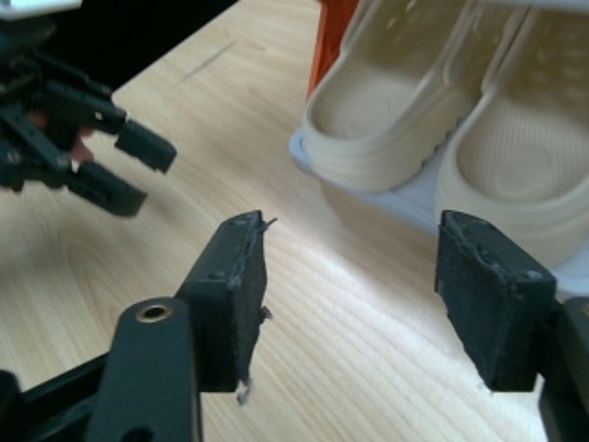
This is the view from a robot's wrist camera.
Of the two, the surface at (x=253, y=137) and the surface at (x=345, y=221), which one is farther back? The surface at (x=253, y=137)
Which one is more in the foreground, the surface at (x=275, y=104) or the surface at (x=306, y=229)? The surface at (x=306, y=229)
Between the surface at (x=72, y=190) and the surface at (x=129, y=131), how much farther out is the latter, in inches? 1.6 inches
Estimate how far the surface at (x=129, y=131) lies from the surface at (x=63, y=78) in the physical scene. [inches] 2.0 inches
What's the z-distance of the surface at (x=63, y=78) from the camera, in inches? 10.7 inches
